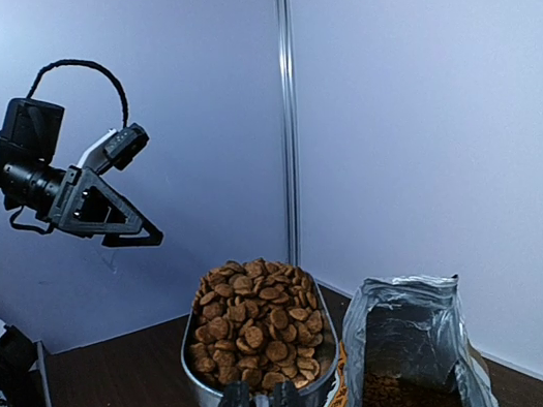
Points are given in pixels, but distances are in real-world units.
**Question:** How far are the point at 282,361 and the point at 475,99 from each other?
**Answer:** ~62.1 cm

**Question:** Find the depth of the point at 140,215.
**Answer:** ~32.3 cm

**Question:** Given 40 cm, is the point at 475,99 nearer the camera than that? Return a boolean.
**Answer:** false

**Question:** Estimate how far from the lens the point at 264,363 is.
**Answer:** ~11.3 cm

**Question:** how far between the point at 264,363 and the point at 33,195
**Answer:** ~34.8 cm

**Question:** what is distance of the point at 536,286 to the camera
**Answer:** ~49.5 cm

